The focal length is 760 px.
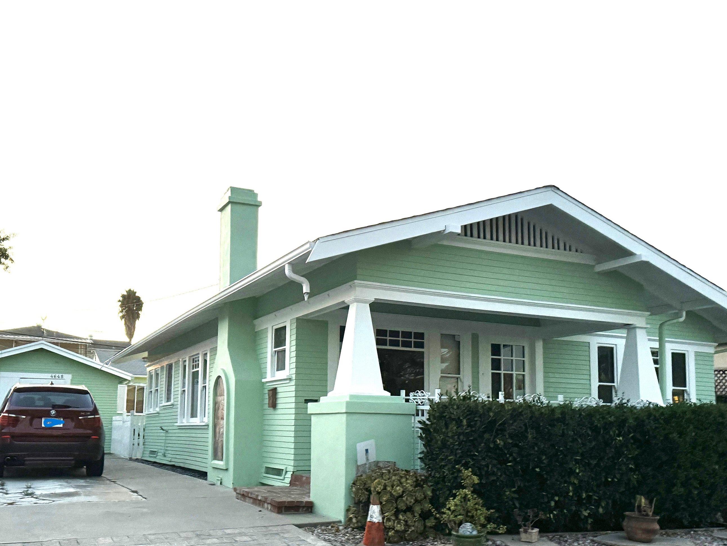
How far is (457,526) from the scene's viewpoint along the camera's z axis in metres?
8.26

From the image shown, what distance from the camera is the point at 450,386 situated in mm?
13357

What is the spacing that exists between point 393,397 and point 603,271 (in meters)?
4.71

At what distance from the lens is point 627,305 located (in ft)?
41.5

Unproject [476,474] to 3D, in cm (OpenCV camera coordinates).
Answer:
(126, 225, 856)

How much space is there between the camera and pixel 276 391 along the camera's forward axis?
12.7m

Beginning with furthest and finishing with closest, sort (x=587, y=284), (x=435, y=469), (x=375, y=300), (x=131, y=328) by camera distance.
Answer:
1. (x=131, y=328)
2. (x=587, y=284)
3. (x=375, y=300)
4. (x=435, y=469)

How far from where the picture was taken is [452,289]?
11.1 m

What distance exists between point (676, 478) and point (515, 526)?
88.5 inches

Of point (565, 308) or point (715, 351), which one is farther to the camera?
point (715, 351)

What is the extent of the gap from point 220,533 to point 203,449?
7461 millimetres

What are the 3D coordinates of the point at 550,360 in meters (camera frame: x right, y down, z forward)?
(3.50, 1.64, 14.29)

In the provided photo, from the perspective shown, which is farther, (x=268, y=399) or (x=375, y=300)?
(x=268, y=399)

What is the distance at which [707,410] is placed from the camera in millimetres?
9874

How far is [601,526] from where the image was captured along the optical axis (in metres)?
9.49

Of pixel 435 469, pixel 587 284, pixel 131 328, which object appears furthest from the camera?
pixel 131 328

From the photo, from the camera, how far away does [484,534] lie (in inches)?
309

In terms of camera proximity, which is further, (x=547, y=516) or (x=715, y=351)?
(x=715, y=351)

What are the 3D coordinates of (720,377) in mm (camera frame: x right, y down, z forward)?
(9866, 2867, 21123)

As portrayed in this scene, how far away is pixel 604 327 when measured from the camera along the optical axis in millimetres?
13258

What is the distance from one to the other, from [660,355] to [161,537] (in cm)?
1014

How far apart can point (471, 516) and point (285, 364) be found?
5065 mm

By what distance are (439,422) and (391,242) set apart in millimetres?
2558
